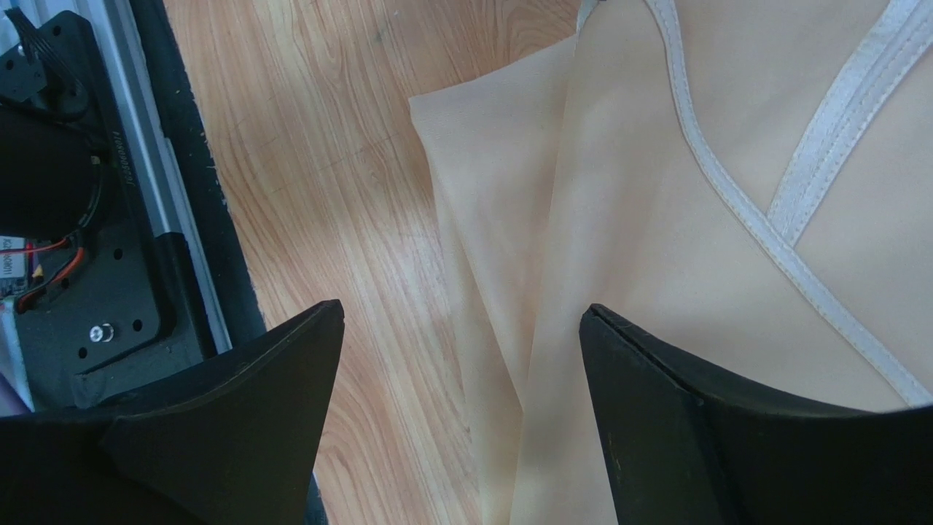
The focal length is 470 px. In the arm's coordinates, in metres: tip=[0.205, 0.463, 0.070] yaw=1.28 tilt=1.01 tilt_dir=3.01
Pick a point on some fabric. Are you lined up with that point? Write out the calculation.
Fabric: pixel (587, 217)
Going straight down, the gripper lands at: (491, 314)
Error right in the image: about 0.041 m
Error up in the image: about 0.037 m
Image right, in the arm's axes = (cos(yaw), sin(yaw)) = (cos(1.28), sin(1.28)) = (0.287, 0.958)
Image up, in the arm's axes = (-sin(yaw), cos(yaw)) = (-0.958, 0.287)
Move = error right * image right + error up * image up = 0.041 * (0.287, 0.958) + 0.037 * (-0.958, 0.287) = (-0.024, 0.050) m
Target = tip + move = (0.205, 0.463) + (-0.024, 0.050) = (0.181, 0.513) m
Distance to move = sqrt((-0.024)^2 + 0.050^2) = 0.055 m
Lined up (within 0.02 m)? 0.055 >= 0.02, so no
